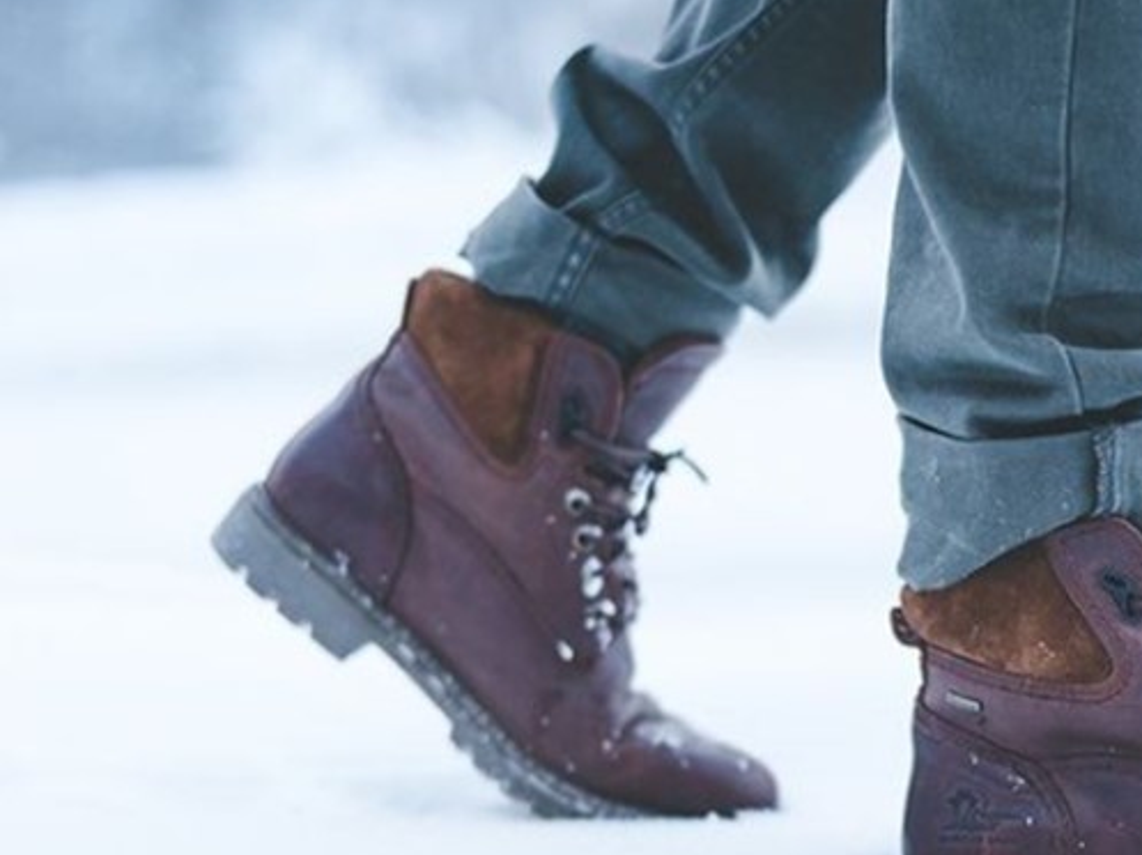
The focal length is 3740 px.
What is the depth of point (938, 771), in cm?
153.9
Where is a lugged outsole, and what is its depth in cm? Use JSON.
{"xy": [368, 624], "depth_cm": 172.0}
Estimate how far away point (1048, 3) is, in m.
1.446
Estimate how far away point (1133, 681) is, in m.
1.502
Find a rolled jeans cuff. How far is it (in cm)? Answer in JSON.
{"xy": [1028, 488], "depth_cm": 149.2}
